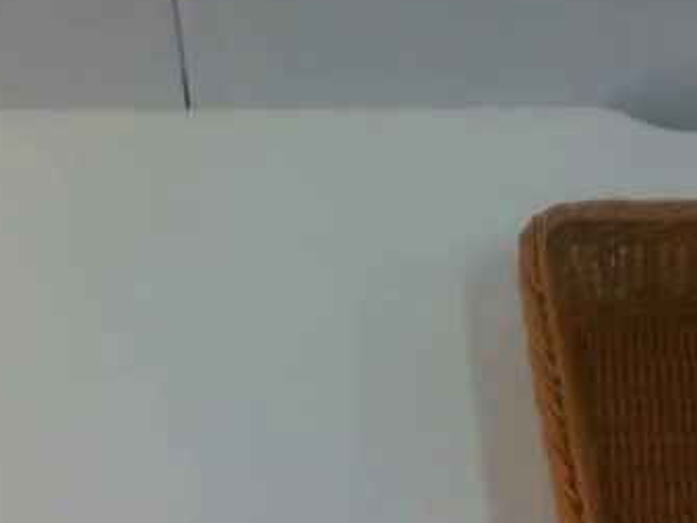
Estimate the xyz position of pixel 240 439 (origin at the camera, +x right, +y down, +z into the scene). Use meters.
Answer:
(-0.054, 0.089, 0.628)

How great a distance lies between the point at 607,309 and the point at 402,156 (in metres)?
0.18

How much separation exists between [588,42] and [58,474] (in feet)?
1.37

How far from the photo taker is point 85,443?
2.053 feet

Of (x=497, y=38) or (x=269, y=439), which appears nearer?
(x=269, y=439)

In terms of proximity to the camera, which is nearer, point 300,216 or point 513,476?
point 513,476

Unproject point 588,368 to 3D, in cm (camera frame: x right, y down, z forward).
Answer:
(12.2, 5.5, 64.7)

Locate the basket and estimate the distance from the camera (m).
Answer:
(549, 404), 0.565 m

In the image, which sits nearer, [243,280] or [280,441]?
[280,441]

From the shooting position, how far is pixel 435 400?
2.124ft

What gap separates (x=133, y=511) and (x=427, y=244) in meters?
0.24

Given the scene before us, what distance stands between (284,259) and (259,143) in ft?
0.36

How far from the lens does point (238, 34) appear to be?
0.79 m

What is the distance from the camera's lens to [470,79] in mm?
814

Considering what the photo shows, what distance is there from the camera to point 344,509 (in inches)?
23.54

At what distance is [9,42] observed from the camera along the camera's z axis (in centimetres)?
78.7

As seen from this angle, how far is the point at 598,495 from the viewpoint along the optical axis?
0.58 meters

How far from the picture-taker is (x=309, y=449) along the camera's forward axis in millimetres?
624
